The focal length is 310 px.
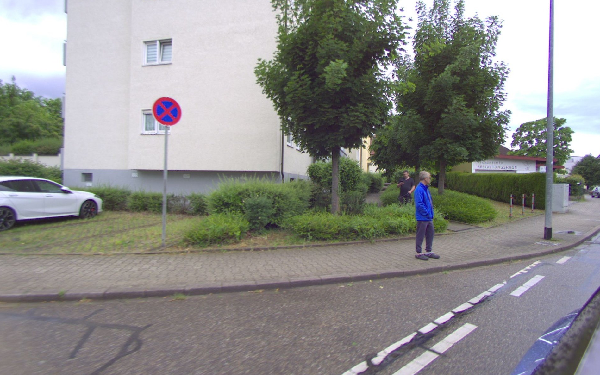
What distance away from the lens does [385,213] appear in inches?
358

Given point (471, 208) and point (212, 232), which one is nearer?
point (212, 232)

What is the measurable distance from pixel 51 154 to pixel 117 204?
549 inches

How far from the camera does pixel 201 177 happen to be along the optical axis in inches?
515

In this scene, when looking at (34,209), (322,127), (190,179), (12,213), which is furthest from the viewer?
(190,179)

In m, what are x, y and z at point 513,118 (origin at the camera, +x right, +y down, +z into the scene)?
(7.98, -2.49, 11.82)

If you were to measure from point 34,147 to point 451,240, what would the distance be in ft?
90.2

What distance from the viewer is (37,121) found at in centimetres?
3495

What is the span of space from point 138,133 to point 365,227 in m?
10.6

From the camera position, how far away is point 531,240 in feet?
26.8

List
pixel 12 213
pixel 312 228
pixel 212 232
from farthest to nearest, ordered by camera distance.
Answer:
pixel 12 213
pixel 312 228
pixel 212 232

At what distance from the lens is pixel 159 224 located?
958 cm

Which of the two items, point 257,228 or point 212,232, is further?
point 257,228

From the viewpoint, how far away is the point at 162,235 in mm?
7993

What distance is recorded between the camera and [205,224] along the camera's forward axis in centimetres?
696

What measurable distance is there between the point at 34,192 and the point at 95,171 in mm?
5446

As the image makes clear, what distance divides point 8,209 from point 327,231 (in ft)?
29.3

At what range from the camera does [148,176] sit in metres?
13.7

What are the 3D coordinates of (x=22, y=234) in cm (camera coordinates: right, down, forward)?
(-695, 113, 781)

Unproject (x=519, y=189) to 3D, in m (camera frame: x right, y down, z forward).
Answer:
(13.81, 0.10, 19.98)

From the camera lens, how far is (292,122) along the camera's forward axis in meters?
9.27

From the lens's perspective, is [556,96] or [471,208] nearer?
[556,96]

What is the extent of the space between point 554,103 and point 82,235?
13052mm
